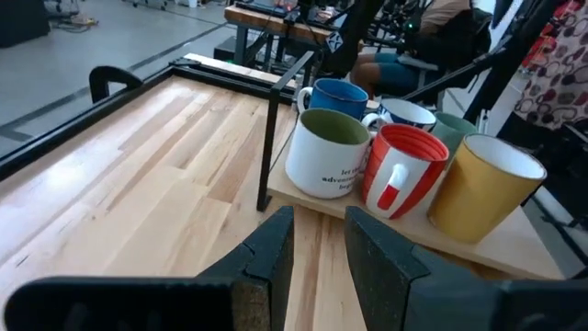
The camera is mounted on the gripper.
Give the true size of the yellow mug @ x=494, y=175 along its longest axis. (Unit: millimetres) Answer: about 137mm
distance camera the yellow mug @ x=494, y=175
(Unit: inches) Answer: about 13.0in
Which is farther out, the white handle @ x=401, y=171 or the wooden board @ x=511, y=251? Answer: the wooden board
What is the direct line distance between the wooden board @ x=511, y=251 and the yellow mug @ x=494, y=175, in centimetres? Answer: about 14.1cm
